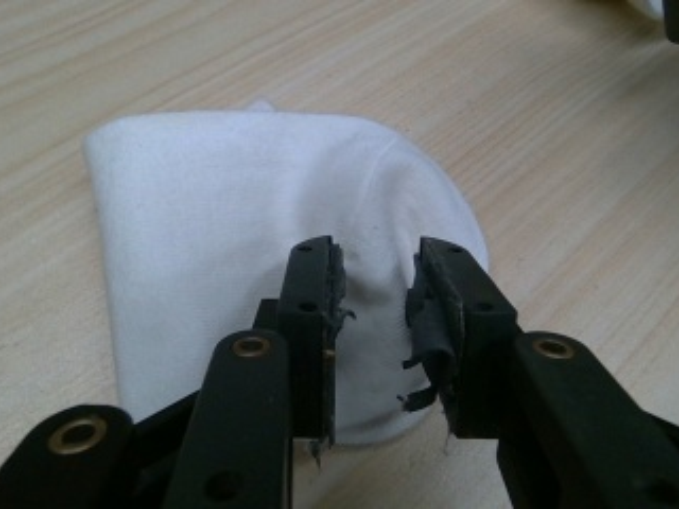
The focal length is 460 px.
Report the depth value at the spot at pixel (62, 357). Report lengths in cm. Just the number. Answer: 10.7
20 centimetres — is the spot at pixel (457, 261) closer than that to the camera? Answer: yes
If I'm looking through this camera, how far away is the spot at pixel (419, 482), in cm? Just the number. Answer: 10.1
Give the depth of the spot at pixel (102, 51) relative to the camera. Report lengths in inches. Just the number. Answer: 6.0
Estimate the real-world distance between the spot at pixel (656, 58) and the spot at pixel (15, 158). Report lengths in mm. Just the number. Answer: 221
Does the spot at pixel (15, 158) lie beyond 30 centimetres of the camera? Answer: no
